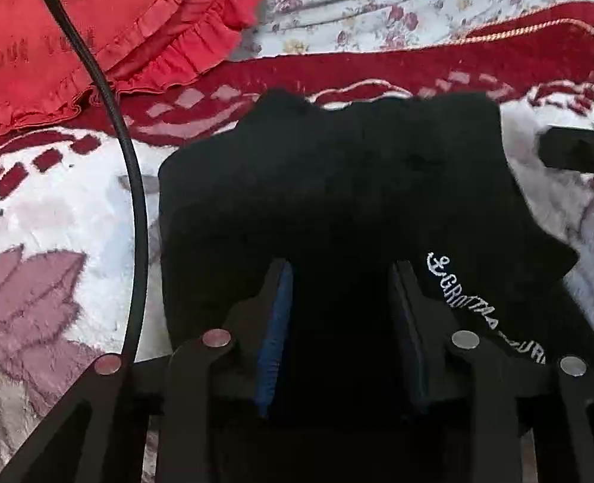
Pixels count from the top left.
Depth reading at the point at x=96, y=350? (in m) Just the number.
=> 0.15
The point at x=178, y=40 vs the point at x=448, y=332: how much deeper into the scene is the first? (in m) Just the number.
=> 0.20
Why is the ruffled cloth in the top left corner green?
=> It's actually red, not green.
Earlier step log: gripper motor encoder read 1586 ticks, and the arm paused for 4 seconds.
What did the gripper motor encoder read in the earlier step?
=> The gripper motor encoder read 1586 ticks.
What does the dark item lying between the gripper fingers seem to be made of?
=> Soft fabric
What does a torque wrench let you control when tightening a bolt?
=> How much turning force is applied
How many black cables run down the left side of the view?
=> There is one black cable on the left.
I want to know how far the pants seen at x=343, y=201 is from the camera. (in m) Just the number.
=> 0.15
